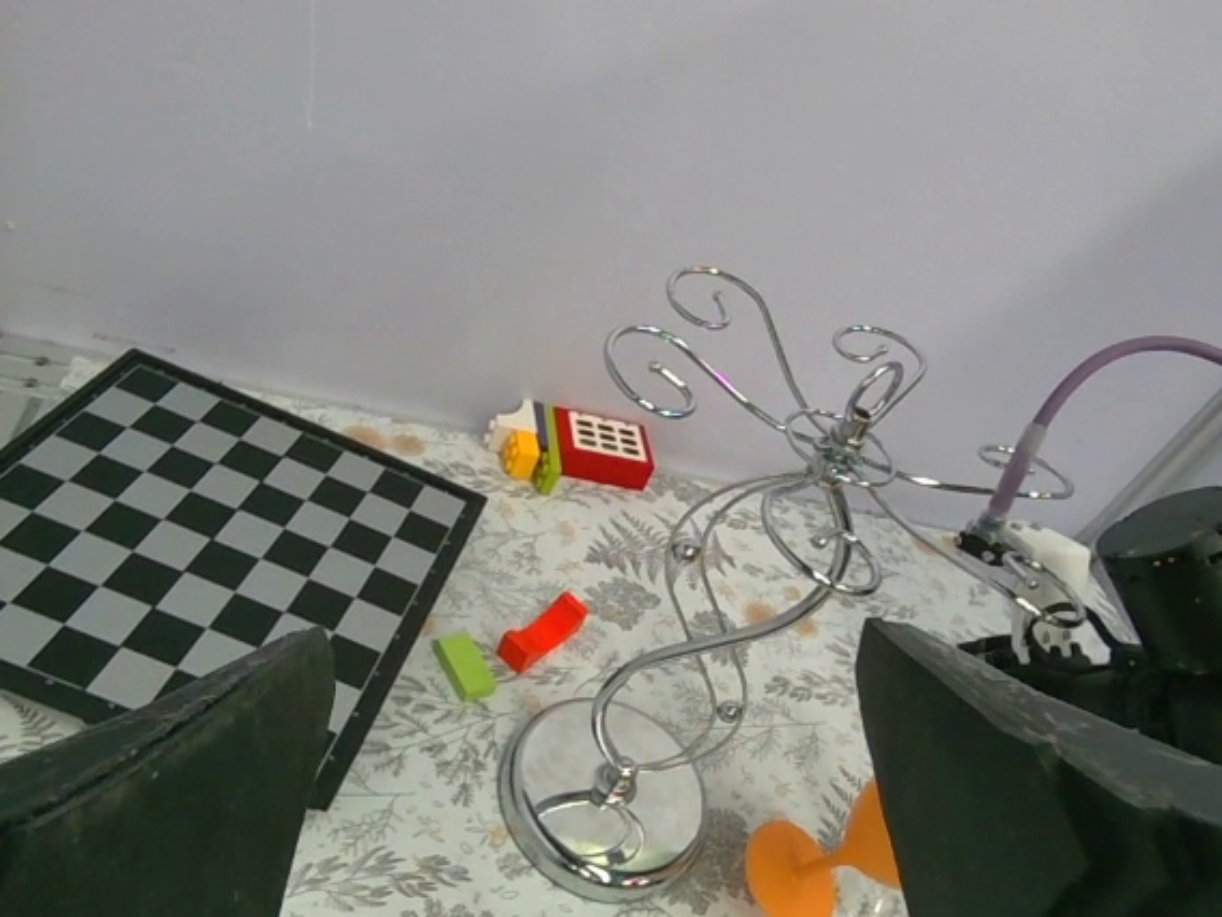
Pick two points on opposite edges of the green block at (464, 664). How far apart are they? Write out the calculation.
True span: about 5.1 cm
Opposite edges: (450, 636), (481, 698)
Span in pixels = sqrt((481 - 450)^2 + (698 - 636)^2) = 69 px
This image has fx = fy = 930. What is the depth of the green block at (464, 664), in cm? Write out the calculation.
Depth = focal length * true span / span in pixels = 930 * 5.1 / 69 = 68.7 cm
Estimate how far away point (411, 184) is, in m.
0.717
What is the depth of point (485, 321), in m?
0.813
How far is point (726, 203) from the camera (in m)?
0.765
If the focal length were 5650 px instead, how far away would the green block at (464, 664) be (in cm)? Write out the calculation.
Depth = focal length * true span / span in pixels = 5650 * 5.1 / 69 = 417.6 cm
